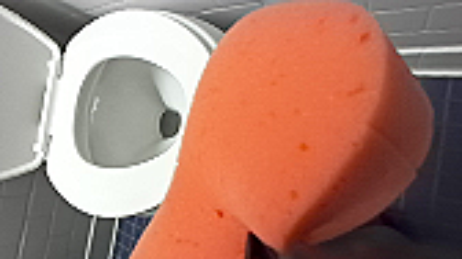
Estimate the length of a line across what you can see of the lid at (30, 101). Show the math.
Actual size ≈ 30.5 cm
Opposite edges: (30, 26), (30, 169)
Apparent size = 169 - 26 = 143 px
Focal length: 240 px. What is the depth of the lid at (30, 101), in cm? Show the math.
Distance = focal length * actual size / apparent size = 240 * 30.5 / 143 = 51.2 cm
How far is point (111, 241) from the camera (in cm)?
101.3
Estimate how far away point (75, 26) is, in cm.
68.6
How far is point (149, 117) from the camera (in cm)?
66.6
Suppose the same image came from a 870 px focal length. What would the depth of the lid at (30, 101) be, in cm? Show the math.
Distance = focal length * actual size / apparent size = 870 * 30.5 / 143 = 185.6 cm
